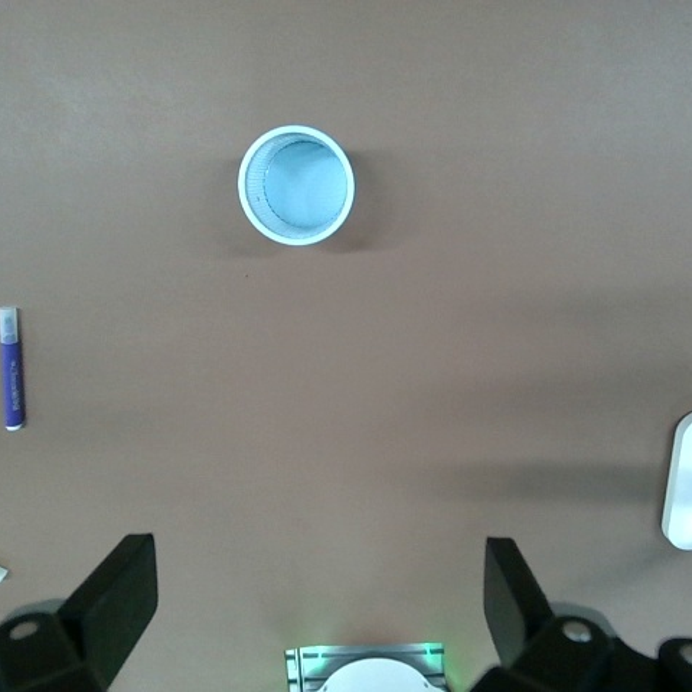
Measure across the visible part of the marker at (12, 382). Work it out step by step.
True size ≈ 13.0 cm
Opposite edges: (8, 306), (15, 430)
Size in pixels = √((15 - 8)² + (430 - 306)²) = 124 px
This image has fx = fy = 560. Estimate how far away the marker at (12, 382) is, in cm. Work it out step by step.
Depth = focal length · true size / size in pixels = 560 · 13.0 / 124 = 58.7 cm
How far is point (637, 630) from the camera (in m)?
0.67
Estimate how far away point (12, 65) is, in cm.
49.1
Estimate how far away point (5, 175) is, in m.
0.52
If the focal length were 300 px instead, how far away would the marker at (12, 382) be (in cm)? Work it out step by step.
Depth = focal length · true size / size in pixels = 300 · 13.0 / 124 = 31.5 cm
